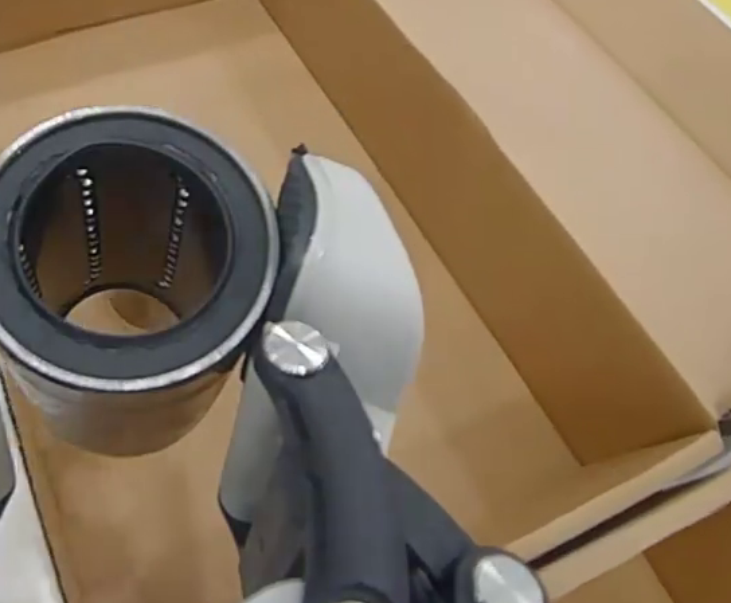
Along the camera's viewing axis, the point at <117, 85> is 0.31 meters out.
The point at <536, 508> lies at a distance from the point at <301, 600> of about 0.20 meters.
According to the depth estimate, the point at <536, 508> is 0.26 meters from the camera.
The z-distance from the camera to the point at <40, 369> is 0.09 meters.
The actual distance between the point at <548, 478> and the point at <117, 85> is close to 0.27 meters.
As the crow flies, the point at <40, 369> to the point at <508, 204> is 0.23 meters.
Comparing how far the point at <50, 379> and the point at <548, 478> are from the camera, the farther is the point at <548, 478>.
